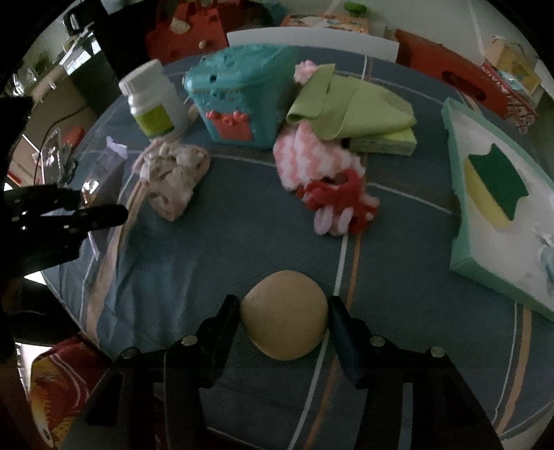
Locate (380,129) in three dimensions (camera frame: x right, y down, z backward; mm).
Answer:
(79, -91, -137)

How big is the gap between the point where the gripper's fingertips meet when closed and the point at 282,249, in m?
0.037

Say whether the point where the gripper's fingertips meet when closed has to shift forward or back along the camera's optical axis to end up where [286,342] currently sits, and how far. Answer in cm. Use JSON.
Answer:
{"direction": "back", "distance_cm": 2.7}

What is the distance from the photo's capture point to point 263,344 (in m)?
0.104

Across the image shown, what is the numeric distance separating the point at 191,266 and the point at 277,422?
0.125m

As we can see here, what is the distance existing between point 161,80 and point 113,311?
231 millimetres

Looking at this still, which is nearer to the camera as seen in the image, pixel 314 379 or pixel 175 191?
pixel 314 379

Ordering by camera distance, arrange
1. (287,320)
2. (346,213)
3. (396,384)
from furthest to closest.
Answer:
(346,213) → (287,320) → (396,384)

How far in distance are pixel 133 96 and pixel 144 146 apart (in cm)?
8.0

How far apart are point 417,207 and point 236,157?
0.538 feet

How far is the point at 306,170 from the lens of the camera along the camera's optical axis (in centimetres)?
13.9

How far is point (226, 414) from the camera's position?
10.6 centimetres

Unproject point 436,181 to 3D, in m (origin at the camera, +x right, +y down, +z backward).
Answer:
(0.144, -0.058, -0.152)

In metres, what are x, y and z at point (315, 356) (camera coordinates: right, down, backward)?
(0.021, 0.069, -0.117)

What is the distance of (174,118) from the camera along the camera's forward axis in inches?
7.34

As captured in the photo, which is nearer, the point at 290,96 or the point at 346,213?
the point at 346,213

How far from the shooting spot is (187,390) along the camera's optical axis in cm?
4.8

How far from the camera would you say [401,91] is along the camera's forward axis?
8.18 inches

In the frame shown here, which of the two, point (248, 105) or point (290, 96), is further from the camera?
point (290, 96)

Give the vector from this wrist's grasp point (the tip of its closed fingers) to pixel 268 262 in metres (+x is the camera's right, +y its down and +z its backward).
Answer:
(-0.009, -0.024, -0.013)

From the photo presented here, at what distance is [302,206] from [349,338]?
0.103m

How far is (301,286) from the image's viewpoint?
4.40 inches

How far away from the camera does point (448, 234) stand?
0.444 ft

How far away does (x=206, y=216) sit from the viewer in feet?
0.528

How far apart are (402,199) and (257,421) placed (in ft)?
0.643

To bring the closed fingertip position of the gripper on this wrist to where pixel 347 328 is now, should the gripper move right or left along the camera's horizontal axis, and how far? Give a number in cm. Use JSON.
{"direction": "right", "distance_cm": 2.8}

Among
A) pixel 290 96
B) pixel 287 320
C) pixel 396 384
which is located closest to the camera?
pixel 396 384
